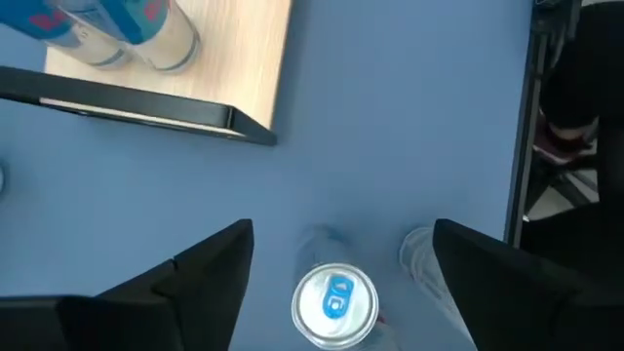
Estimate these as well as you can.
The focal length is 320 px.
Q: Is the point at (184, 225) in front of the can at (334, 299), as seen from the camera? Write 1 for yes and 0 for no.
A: 0
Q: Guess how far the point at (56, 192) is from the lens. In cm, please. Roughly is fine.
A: It's 30 centimeters away.
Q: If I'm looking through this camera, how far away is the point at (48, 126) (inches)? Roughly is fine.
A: Approximately 12 inches.
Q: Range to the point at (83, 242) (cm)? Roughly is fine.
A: I'd say 30 centimeters.
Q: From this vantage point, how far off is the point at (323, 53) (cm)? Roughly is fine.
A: I'd estimate 30 centimeters.
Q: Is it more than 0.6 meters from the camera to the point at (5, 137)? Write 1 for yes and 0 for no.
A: 0
